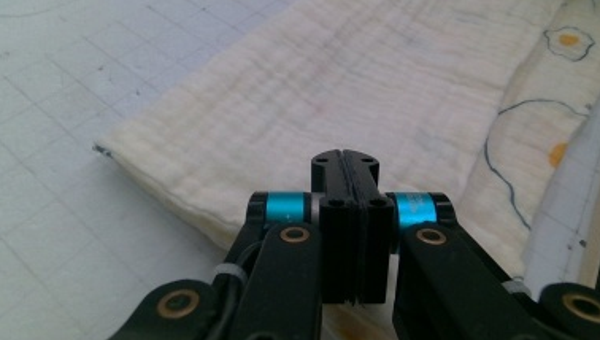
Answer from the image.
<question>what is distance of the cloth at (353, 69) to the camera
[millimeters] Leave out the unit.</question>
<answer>180</answer>
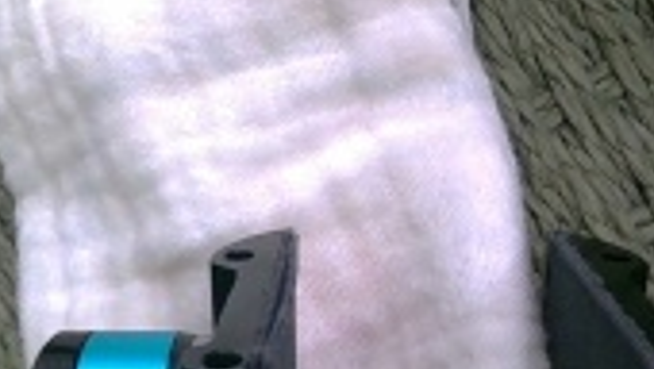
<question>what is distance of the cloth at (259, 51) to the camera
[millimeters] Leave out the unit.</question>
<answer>118</answer>
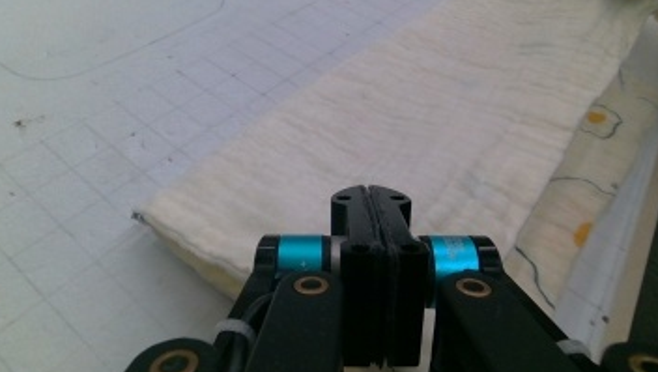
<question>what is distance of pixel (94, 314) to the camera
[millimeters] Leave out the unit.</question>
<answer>139</answer>
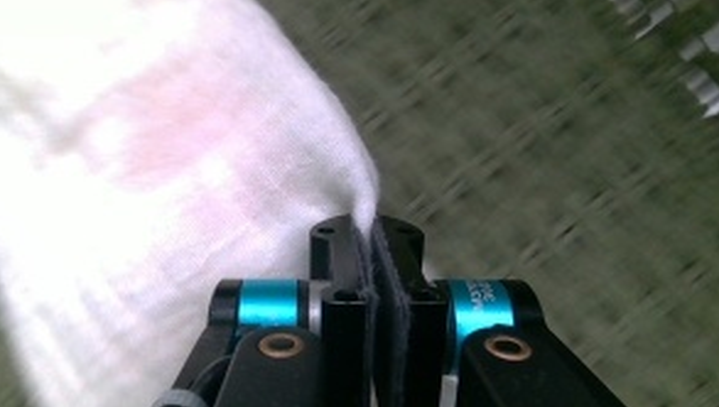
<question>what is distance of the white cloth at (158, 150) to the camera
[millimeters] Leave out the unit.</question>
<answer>131</answer>
